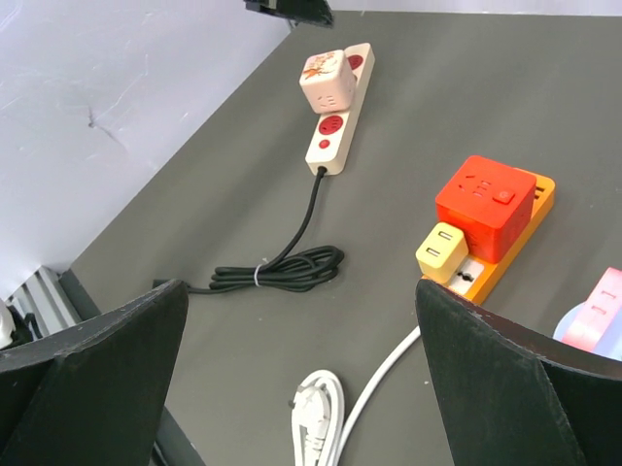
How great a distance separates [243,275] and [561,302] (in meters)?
0.32

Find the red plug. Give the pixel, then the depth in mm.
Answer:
(484,207), 301 mm

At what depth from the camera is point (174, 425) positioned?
1.372ft

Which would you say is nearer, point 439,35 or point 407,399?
point 407,399

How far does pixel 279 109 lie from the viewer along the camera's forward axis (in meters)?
0.66

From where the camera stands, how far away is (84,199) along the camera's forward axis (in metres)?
0.71

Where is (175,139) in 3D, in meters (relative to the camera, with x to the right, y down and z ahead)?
(-0.279, -0.200, 0.780)

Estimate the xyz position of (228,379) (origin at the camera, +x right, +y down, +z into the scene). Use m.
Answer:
(-0.090, 0.157, 0.416)

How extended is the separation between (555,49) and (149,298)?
0.57 metres

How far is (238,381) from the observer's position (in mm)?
410

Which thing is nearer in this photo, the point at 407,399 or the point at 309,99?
the point at 407,399

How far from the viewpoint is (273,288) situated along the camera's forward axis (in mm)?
457

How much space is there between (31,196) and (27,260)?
4.78 inches

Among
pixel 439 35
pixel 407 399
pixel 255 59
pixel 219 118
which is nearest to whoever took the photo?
pixel 407 399

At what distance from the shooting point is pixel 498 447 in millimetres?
86

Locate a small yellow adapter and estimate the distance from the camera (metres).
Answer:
[442,248], 0.315 metres

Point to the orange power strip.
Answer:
(540, 199)

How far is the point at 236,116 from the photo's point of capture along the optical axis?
2.295 ft

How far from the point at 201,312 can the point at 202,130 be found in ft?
1.27

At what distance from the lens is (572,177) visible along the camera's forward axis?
0.38 metres

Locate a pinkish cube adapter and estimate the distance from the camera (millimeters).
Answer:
(326, 83), 493 millimeters
